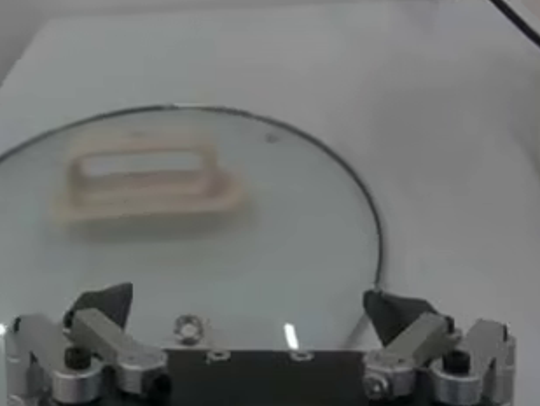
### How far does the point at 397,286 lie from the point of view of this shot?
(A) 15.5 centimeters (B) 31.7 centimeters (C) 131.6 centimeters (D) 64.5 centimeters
B

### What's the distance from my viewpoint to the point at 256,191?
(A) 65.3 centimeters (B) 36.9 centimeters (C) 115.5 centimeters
B

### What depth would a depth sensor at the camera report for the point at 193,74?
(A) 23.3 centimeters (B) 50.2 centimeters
B

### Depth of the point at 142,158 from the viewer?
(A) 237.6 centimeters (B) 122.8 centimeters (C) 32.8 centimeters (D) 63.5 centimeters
C

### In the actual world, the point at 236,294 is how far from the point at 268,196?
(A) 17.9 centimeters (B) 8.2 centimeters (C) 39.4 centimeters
B

